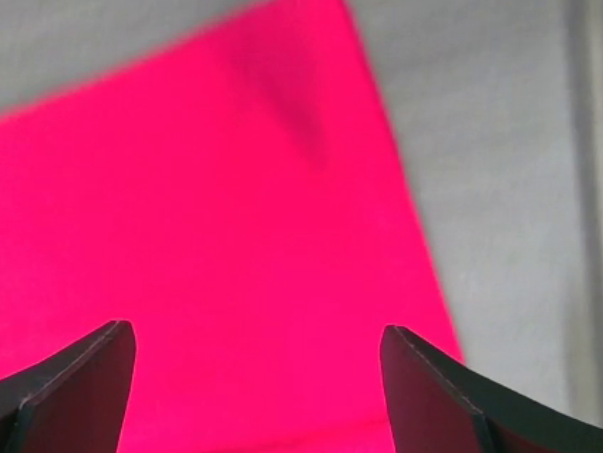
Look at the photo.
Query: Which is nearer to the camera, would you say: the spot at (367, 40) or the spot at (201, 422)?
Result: I'd say the spot at (367, 40).
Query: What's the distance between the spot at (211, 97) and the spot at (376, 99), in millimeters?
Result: About 73 mm.
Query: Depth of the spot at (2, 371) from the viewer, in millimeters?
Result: I'd say 305 mm.
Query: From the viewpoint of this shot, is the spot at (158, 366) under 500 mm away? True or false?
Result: true
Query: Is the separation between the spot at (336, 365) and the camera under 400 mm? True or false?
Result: true
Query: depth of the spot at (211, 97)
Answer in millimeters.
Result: Close to 252 mm.
